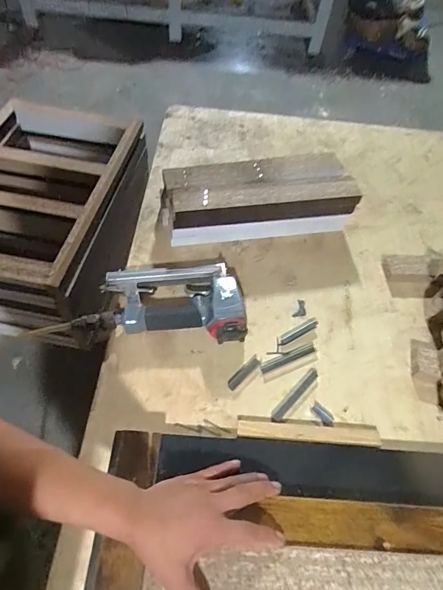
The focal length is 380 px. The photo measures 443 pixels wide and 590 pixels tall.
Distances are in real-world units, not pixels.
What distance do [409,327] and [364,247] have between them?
164mm

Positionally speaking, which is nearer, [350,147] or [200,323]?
[200,323]

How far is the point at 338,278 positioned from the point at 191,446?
36.0 centimetres

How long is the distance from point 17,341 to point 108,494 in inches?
45.68

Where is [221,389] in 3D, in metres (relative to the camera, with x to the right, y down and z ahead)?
(0.000, 0.127, 0.512)

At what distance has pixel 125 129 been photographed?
1022 millimetres

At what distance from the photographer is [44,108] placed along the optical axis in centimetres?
100.3

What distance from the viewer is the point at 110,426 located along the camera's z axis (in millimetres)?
481

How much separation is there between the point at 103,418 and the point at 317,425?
0.898 ft

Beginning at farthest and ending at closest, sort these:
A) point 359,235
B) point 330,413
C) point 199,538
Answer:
1. point 359,235
2. point 330,413
3. point 199,538

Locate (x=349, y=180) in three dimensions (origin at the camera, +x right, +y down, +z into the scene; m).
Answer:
(0.220, -0.196, 0.654)

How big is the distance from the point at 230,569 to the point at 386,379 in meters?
0.320

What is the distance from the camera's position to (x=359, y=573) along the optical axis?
38.0 cm

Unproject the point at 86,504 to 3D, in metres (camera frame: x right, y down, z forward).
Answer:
(-0.120, 0.186, 0.338)

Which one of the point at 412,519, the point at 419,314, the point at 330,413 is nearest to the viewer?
the point at 412,519

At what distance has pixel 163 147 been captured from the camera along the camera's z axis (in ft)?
2.637

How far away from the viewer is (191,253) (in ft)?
2.112

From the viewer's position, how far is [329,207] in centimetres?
64.6

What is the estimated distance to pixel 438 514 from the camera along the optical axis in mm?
418

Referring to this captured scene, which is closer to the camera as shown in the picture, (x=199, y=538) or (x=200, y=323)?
(x=199, y=538)

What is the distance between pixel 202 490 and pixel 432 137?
3.109ft

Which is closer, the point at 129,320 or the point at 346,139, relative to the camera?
the point at 129,320

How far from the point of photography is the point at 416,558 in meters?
0.394
